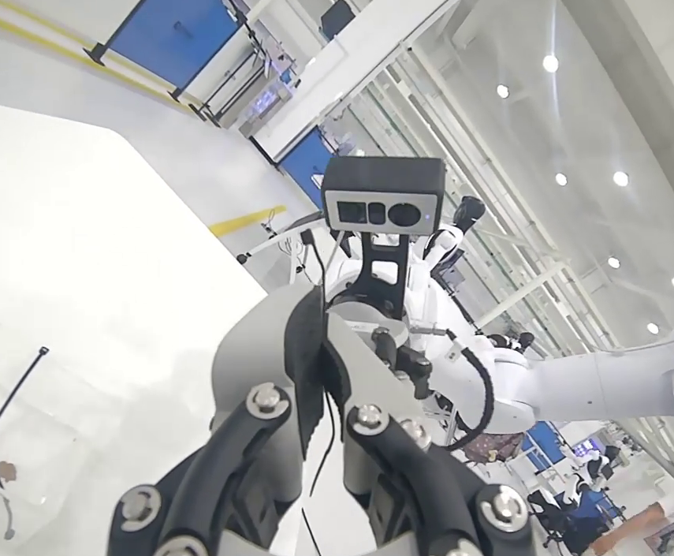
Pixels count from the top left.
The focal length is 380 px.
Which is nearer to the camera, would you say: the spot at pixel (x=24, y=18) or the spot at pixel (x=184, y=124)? spot at pixel (x=24, y=18)
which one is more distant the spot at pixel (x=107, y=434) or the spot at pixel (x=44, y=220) spot at pixel (x=44, y=220)
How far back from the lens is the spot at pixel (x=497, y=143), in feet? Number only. 16.6
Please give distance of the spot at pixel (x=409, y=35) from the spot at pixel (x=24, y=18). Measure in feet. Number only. 11.1
